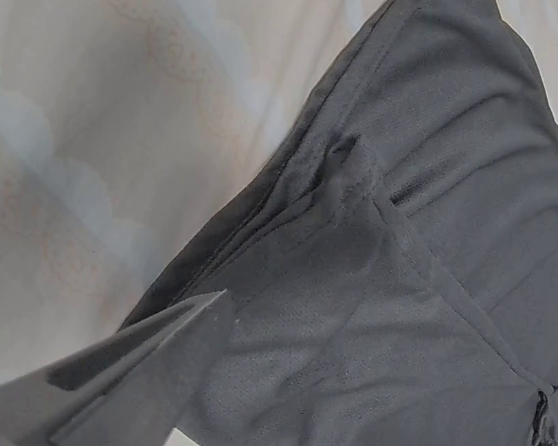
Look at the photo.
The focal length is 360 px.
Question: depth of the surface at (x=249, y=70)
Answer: About 140mm.

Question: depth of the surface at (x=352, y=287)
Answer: About 173mm.

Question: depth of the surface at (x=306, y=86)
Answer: About 151mm.

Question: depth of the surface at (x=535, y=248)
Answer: About 267mm.

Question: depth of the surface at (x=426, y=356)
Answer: About 208mm.

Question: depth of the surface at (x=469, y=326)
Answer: About 226mm.

